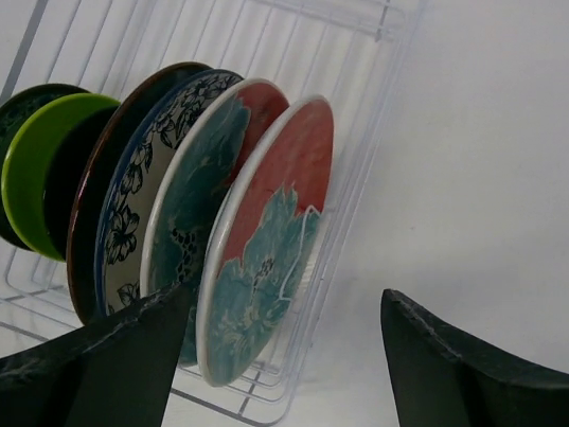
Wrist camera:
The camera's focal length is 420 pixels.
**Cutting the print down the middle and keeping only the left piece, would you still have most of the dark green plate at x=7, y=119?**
yes

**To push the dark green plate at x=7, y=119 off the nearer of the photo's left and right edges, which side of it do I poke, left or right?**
right

